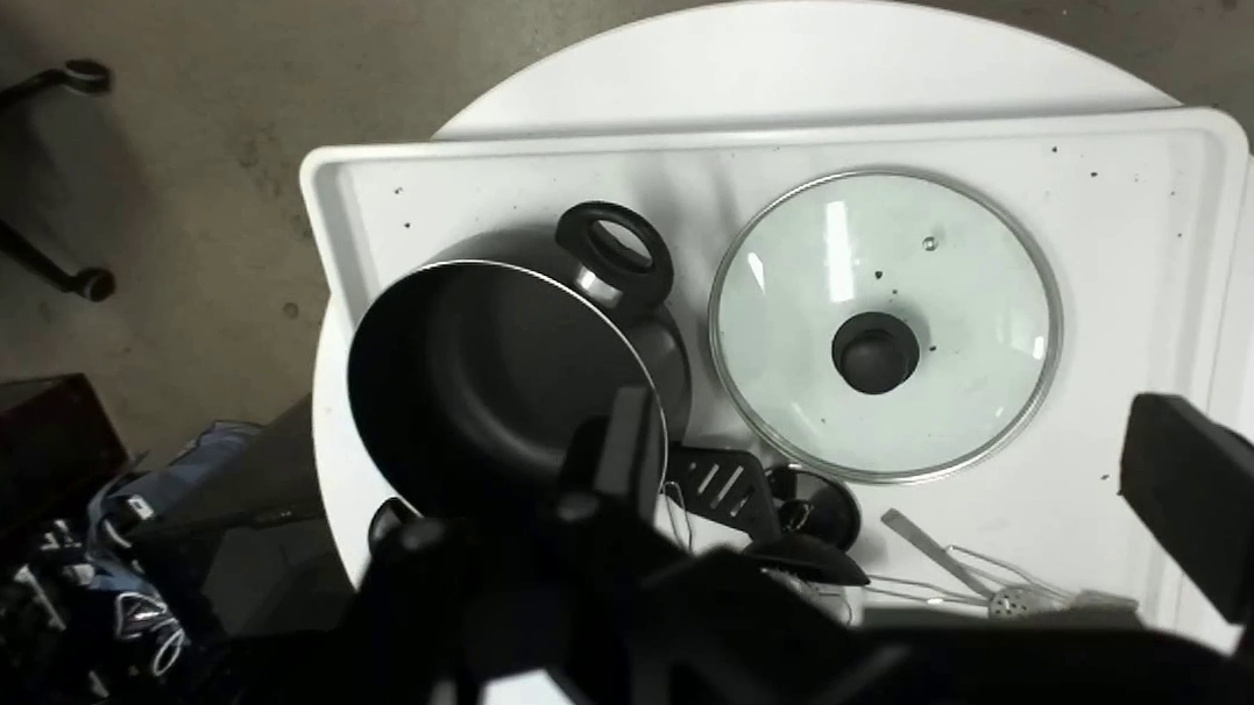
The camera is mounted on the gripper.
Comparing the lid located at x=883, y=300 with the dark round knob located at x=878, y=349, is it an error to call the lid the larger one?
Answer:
no
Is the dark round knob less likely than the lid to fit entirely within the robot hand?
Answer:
no
